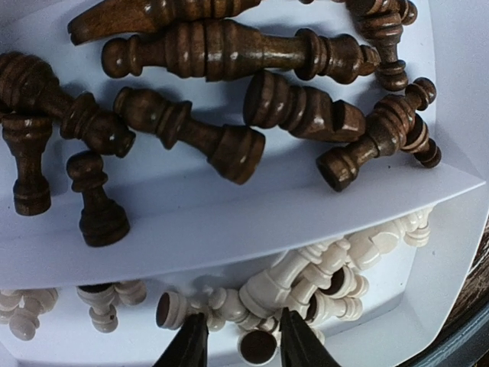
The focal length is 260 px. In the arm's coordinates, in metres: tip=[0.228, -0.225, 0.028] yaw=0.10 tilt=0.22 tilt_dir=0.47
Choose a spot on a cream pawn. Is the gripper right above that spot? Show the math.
Cream pawn: pixel (40, 301)
Where the gripper would land: (243, 321)
Gap right in the image ≈ -0.084 m
Gap up in the image ≈ 0.011 m
Image right, in the arm's axes = (cos(yaw), sin(yaw)) = (cos(0.10), sin(0.10)) = (0.995, 0.100)
Image up, in the arm's axes = (-sin(yaw), cos(yaw)) = (-0.100, 0.995)
Move = gap right * image right + gap up * image up = -0.084 * (0.995, 0.100) + 0.011 * (-0.100, 0.995) = (-0.085, 0.003) m
New position = tip + move = (0.228, -0.225) + (-0.085, 0.003) = (0.143, -0.222) m
Length of the move = sqrt((-0.085)^2 + 0.003^2) = 0.085 m
Lined up (within 0.02 m)? 0.085 >= 0.02, so no
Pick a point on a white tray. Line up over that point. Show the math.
White tray: pixel (216, 222)
Where the gripper would land: (243, 321)
Gap right in the image ≈ -0.007 m
Gap up in the image ≈ 0.046 m
Image right, in the arm's axes = (cos(yaw), sin(yaw)) = (cos(0.10), sin(0.10)) = (0.995, 0.100)
Image up, in the arm's axes = (-sin(yaw), cos(yaw)) = (-0.100, 0.995)
Move = gap right * image right + gap up * image up = -0.007 * (0.995, 0.100) + 0.046 * (-0.100, 0.995) = (-0.012, 0.045) m
New position = tip + move = (0.228, -0.225) + (-0.012, 0.045) = (0.216, -0.180) m
Length of the move = sqrt((-0.012)^2 + 0.045^2) = 0.047 m
Lined up before moving (within 0.02 m)? 0.047 >= 0.02, so no
